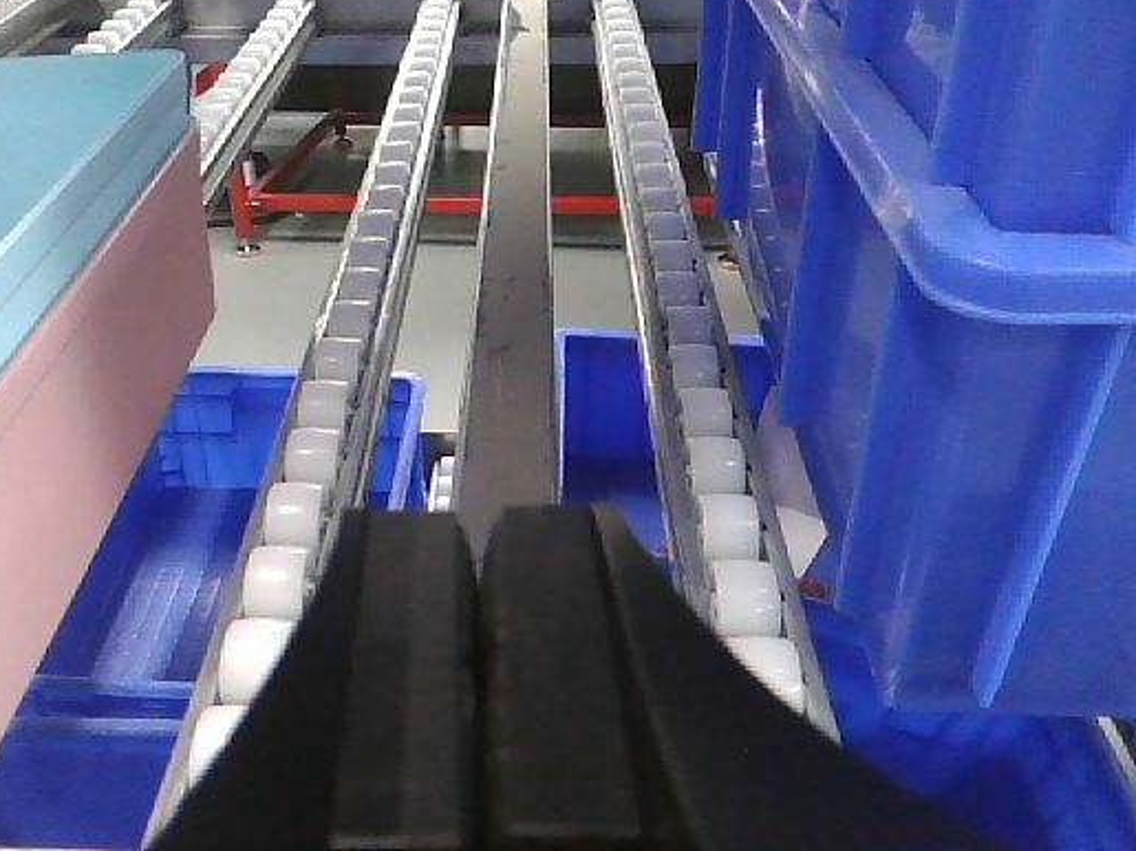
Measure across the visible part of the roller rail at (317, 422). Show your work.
Real span ≈ 3.9 cm
Endpoints: (287, 412), (373, 441)
Span in the image = sqrt((373 - 287)^2 + (441 - 412)^2) = 91 px
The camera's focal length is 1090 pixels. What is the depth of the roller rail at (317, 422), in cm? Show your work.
Distance from the camera = focal length * real span / span in the image = 1090 * 3.9 / 91 = 46.7 cm
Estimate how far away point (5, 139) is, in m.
0.50
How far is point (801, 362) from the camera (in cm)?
40.5
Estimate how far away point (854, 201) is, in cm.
35.5
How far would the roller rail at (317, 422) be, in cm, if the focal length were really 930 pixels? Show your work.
Distance from the camera = focal length * real span / span in the image = 930 * 3.9 / 91 = 39.9 cm
